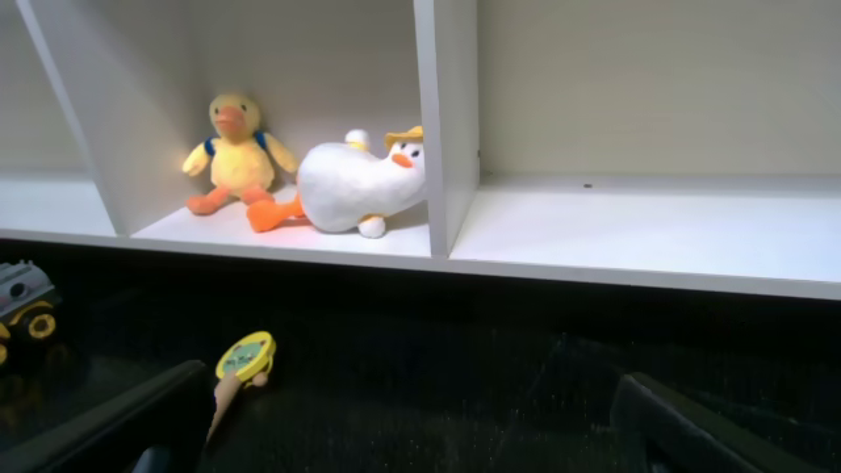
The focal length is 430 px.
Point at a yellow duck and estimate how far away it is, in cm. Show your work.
Pixel: (241, 150)
Edge pixels: (184, 161), (277, 141)
Apparent size = sqrt((277 - 184)^2 + (161 - 141)^2) = 95 px
Physical size: about 10.2 cm
Distance from the camera = focal length * physical size / apparent size = 430 * 10.2 / 95 = 46.2 cm
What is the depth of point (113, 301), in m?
0.475
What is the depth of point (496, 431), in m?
0.286
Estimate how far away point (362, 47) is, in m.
0.446
